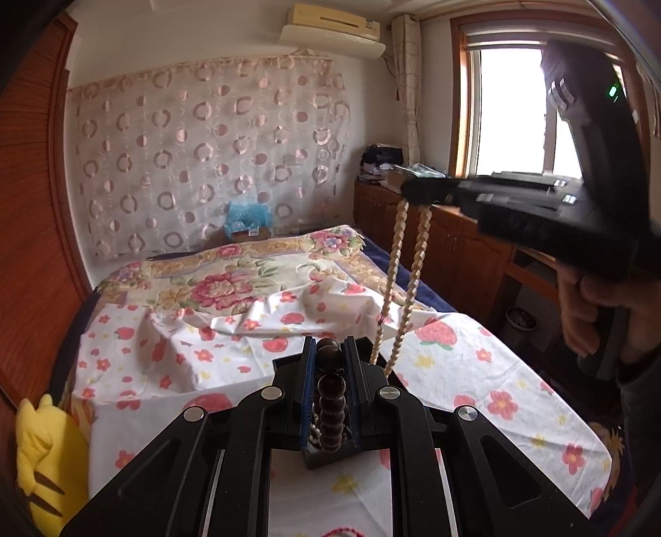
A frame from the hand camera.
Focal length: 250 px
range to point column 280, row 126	1.68 m.
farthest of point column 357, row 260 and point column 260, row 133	Point column 260, row 133.
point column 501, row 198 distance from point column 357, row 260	1.18 m.
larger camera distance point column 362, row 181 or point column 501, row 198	Point column 362, row 181.
